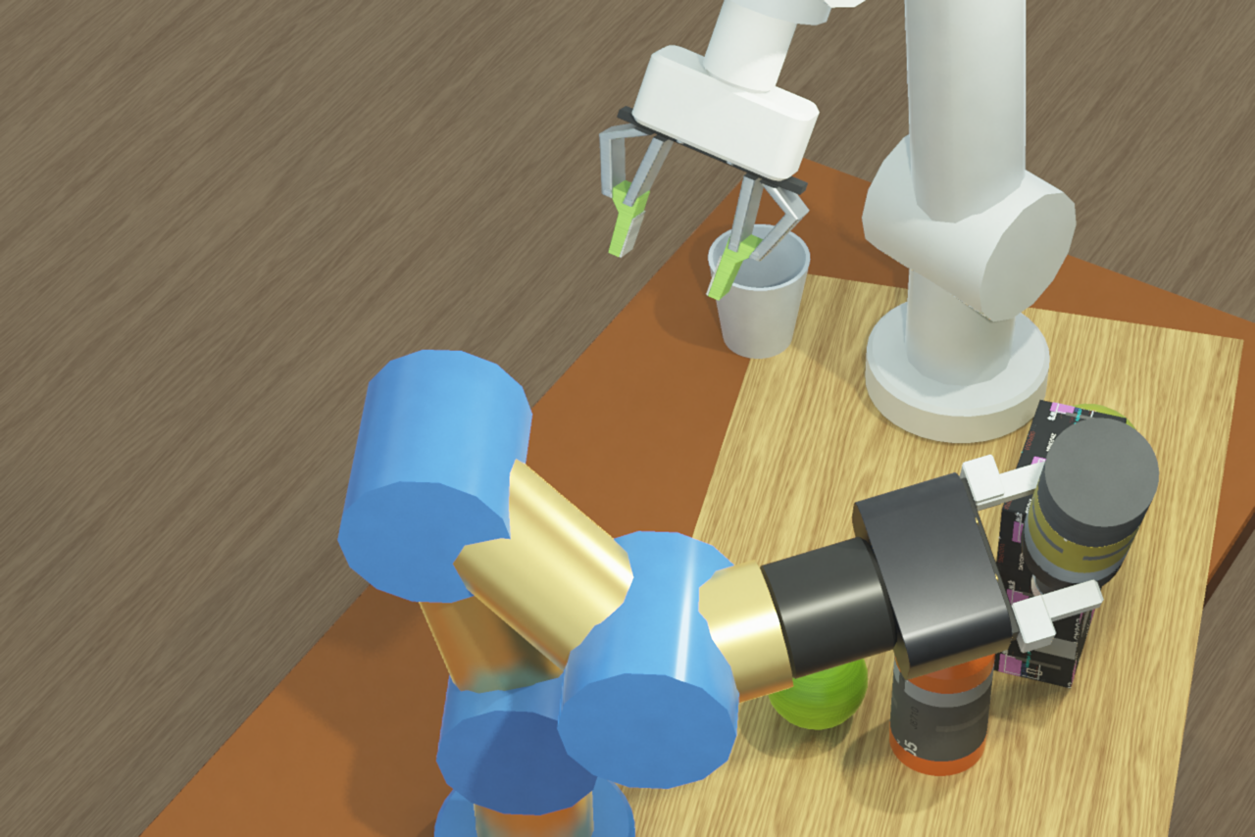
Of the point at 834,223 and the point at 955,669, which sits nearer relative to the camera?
the point at 955,669

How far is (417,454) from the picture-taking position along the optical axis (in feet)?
5.416

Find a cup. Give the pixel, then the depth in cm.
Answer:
(763,296), 222.9 cm

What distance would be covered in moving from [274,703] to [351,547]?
0.400 meters

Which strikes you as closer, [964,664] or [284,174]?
[964,664]

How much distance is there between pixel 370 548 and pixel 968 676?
449 millimetres

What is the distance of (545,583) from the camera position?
1657 mm

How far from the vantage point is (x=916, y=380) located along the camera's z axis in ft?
7.267

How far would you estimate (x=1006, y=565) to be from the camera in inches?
78.06

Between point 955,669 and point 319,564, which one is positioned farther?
point 319,564

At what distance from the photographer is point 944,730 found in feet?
6.426

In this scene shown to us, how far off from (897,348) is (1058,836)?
0.439m

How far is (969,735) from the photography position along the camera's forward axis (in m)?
1.969

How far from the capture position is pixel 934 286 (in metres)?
2.155

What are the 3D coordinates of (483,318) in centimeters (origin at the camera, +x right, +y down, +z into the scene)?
(-17.6, -12.3, 370.8)

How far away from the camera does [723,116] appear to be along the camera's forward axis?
1.851m

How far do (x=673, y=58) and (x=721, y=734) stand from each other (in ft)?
1.478

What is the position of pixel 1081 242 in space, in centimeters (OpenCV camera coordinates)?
(57.1, -22.1, 379.3)
